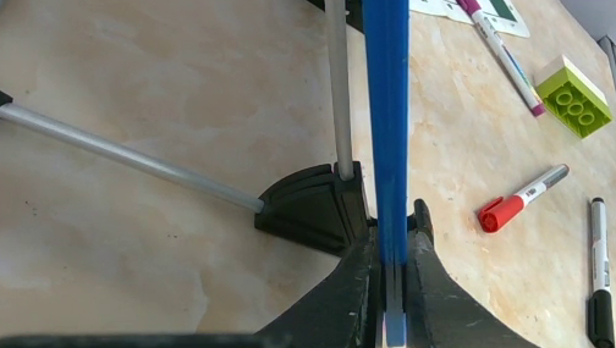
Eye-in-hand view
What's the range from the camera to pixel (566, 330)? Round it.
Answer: 28cm
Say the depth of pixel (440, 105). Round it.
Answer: 32cm
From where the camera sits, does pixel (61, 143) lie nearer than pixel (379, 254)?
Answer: no
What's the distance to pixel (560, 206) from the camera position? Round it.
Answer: 35cm
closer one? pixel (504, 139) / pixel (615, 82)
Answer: pixel (504, 139)
